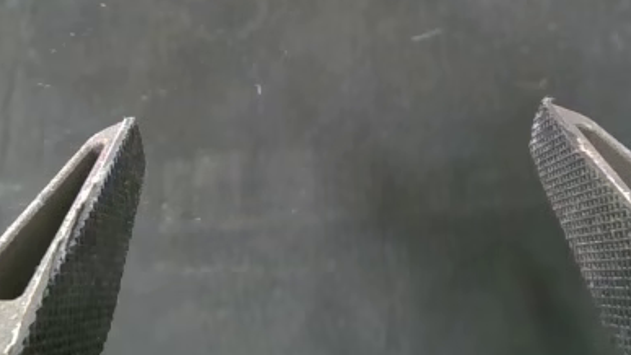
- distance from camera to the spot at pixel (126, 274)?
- Its depth is about 28.8 centimetres.
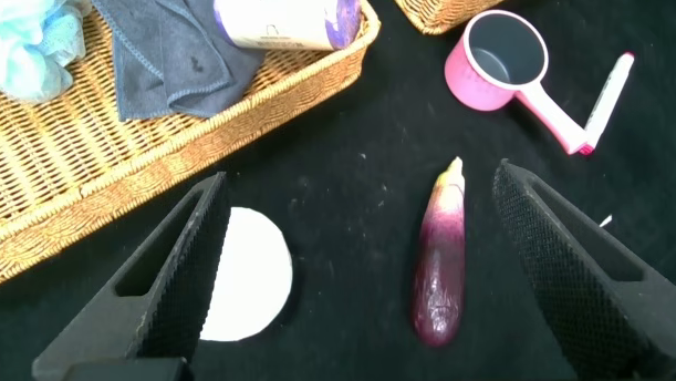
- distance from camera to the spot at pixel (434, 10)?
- Its depth is about 36.6 centimetres.
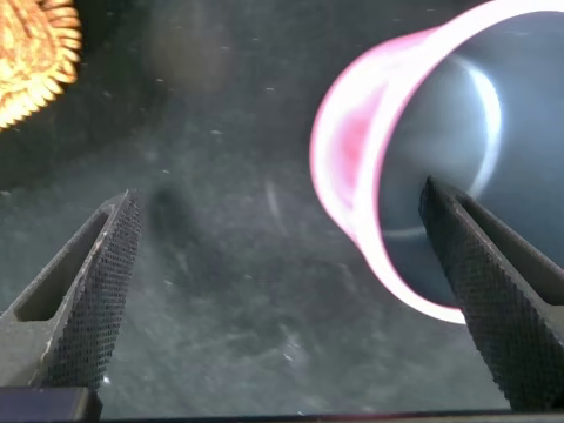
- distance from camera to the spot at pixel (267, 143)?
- Its depth is about 13.5 centimetres.
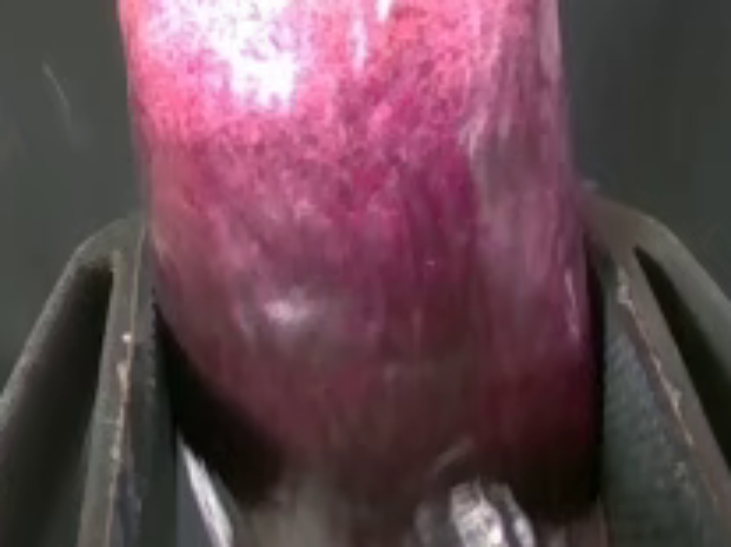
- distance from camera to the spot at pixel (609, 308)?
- Its depth is about 10.6 centimetres.
